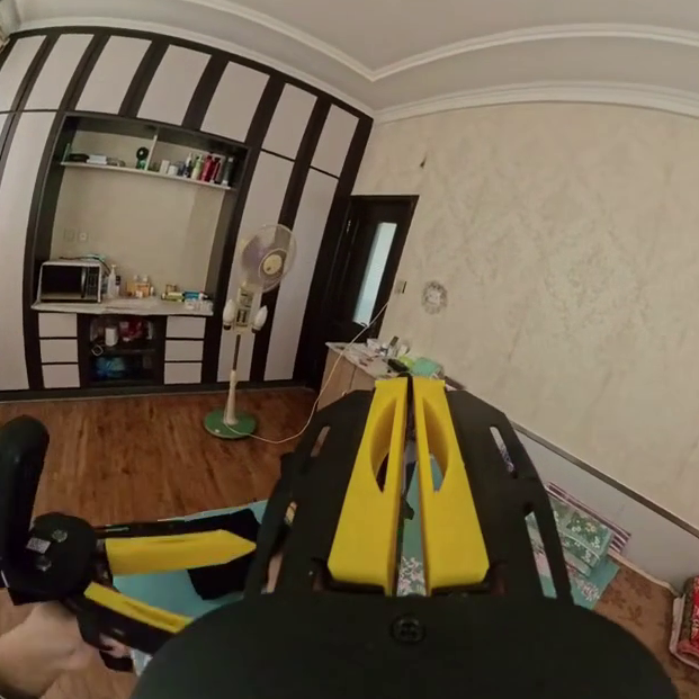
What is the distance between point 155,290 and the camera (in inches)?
116.30

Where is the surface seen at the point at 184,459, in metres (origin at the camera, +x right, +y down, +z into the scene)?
(-1.281, 0.788, 2.161)

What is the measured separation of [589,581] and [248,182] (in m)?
3.856

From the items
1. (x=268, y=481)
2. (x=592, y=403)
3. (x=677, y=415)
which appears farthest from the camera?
(x=268, y=481)

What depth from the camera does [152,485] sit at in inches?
71.71

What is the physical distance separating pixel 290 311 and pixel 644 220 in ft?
10.631

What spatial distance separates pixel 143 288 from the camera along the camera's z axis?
2.814 m

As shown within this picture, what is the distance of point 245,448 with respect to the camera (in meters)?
2.480

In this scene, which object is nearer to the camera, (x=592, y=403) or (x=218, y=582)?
(x=218, y=582)

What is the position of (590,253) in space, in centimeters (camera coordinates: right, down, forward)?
(142.5, -62.9, 151.5)

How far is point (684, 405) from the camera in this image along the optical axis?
3.346 ft

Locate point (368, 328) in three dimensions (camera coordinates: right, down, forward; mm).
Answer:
(181, -212, 3072)

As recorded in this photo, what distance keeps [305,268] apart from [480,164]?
201.6cm

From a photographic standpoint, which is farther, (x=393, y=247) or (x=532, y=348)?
(x=393, y=247)

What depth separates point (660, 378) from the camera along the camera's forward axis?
115.2 centimetres

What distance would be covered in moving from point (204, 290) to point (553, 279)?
3.183 m

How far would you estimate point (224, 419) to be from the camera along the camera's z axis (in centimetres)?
272.2

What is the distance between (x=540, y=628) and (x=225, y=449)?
8.852ft

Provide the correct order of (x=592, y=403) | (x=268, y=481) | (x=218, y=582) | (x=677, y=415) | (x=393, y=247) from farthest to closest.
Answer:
(x=393, y=247), (x=268, y=481), (x=592, y=403), (x=677, y=415), (x=218, y=582)

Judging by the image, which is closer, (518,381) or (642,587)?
(642,587)

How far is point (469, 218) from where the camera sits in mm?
2224

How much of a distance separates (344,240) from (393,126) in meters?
1.371

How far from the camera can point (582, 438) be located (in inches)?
58.37
